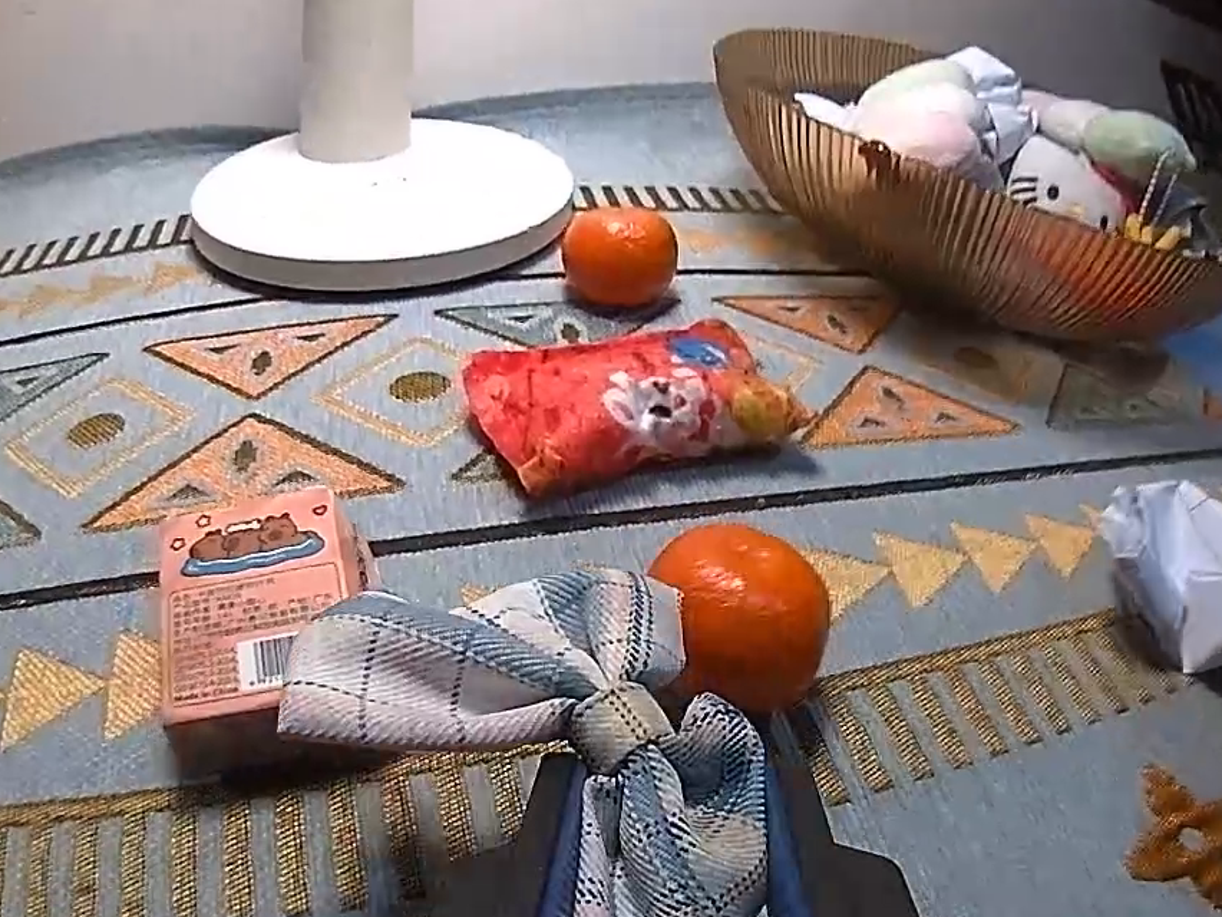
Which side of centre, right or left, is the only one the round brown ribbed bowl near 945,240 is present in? right
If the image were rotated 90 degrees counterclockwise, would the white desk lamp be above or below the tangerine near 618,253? below
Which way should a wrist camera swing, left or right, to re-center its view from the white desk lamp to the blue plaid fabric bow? right
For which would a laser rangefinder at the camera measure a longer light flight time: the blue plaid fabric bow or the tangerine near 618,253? the tangerine
